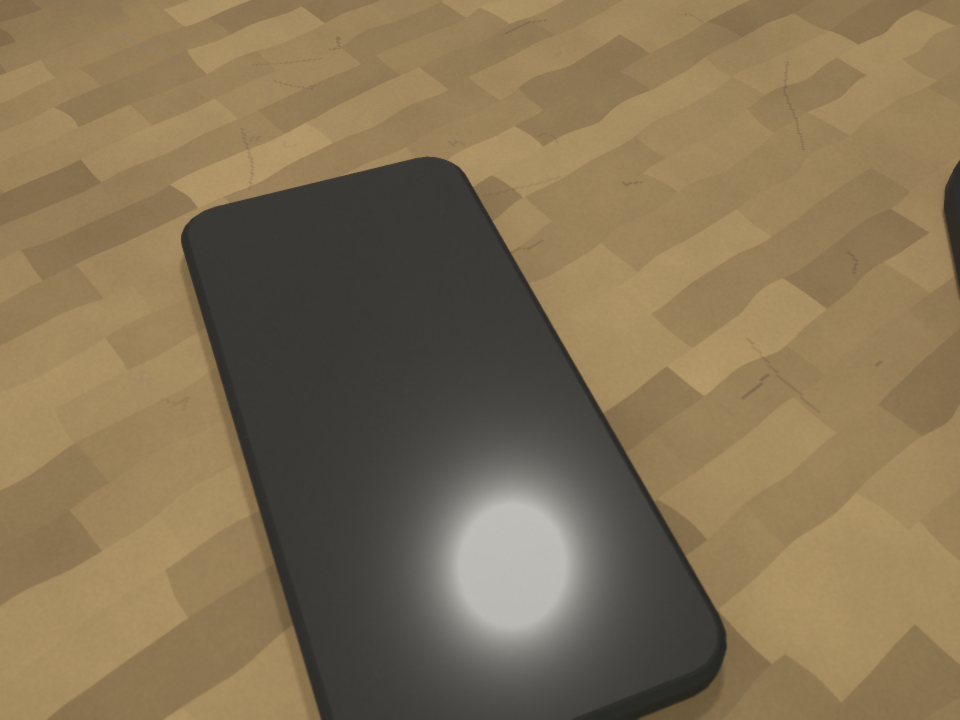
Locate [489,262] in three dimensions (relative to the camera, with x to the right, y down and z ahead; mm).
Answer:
(2, -22, 236)

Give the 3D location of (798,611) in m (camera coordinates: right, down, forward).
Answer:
(0.059, 0.047, 0.191)

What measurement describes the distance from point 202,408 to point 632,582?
0.319 ft

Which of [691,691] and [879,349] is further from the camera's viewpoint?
[879,349]

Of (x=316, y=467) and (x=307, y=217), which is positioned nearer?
(x=316, y=467)

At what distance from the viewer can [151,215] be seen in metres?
0.26

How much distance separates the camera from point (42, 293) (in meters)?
0.24

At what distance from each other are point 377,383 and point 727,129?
13.0cm

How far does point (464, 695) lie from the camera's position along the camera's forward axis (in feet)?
0.56

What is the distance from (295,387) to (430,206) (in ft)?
0.20

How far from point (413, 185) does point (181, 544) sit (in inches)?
4.08

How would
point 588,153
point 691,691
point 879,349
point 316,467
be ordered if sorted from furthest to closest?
point 588,153, point 879,349, point 316,467, point 691,691

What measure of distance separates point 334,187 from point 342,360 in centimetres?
5.5

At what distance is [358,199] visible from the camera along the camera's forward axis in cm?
24.9

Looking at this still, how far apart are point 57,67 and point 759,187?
199 mm

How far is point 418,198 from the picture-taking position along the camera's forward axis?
24.9 centimetres

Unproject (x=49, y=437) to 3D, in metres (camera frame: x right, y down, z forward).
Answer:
(-0.089, 0.016, 0.214)

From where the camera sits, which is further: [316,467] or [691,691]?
[316,467]

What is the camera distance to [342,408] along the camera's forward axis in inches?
8.23

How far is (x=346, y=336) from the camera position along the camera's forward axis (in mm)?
221

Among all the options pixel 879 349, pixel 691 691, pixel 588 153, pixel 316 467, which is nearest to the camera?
pixel 691 691

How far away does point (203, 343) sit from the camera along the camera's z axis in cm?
23.0

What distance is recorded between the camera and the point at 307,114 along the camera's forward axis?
28.3 cm
